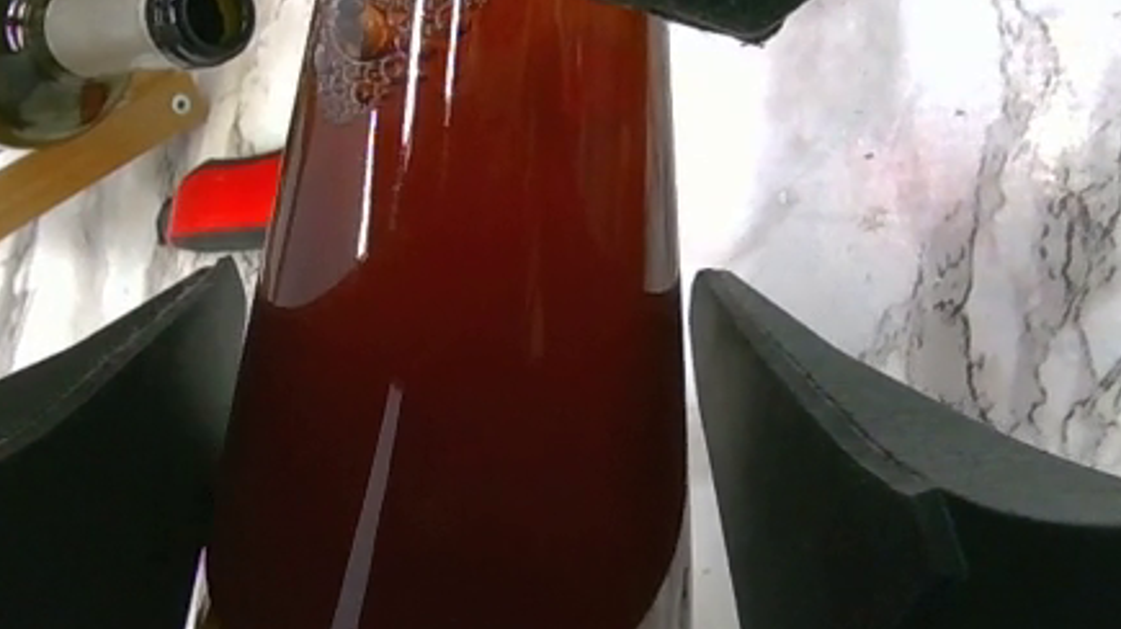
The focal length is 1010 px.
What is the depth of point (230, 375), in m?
0.138
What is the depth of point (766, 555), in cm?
10.5
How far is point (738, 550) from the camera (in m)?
0.119
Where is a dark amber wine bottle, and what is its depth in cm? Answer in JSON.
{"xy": [447, 560], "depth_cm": 10.9}
